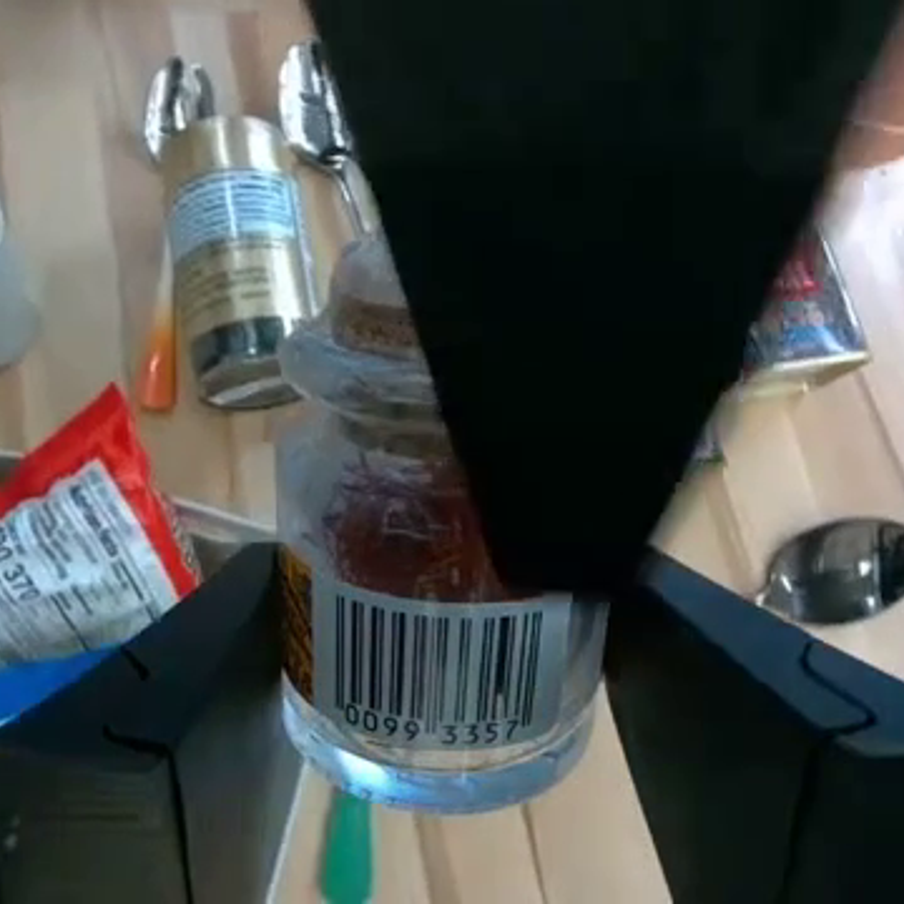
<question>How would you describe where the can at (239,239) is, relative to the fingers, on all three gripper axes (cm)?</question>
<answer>6.4 cm left / 1.9 cm up / 23.4 cm forward</answer>
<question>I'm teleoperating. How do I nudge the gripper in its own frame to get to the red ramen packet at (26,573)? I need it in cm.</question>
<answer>10.9 cm left / 5.8 cm down / 10.7 cm forward</answer>
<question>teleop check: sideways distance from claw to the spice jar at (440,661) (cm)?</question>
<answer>0.4 cm left</answer>
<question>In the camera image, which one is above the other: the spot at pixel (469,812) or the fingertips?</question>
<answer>the fingertips</answer>
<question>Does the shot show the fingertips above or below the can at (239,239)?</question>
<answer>below</answer>
